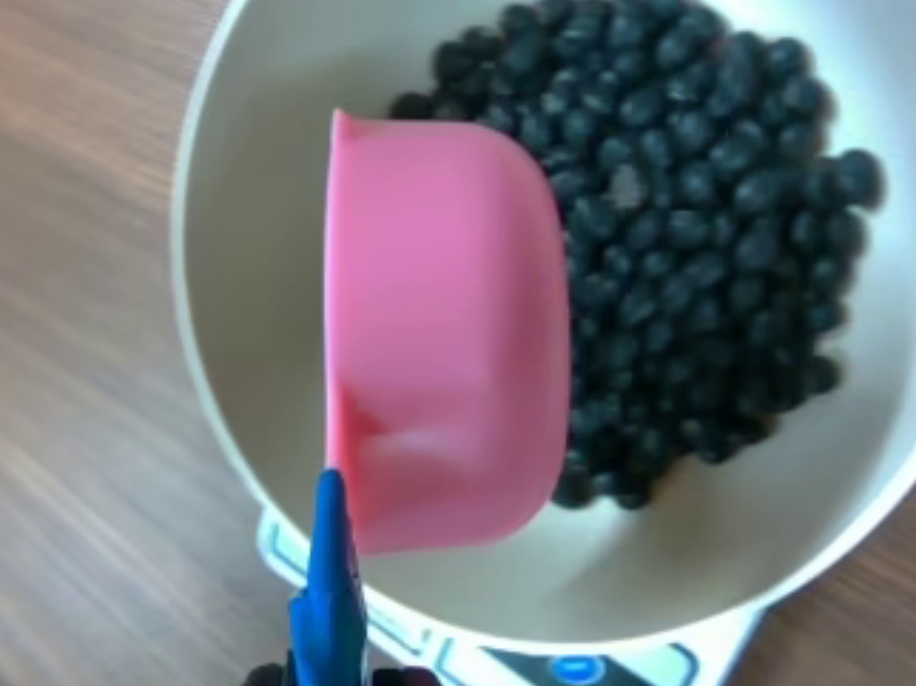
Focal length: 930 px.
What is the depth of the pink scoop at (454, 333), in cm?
14.2
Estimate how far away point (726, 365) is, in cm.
20.7
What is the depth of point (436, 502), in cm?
13.8
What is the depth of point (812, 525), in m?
0.165
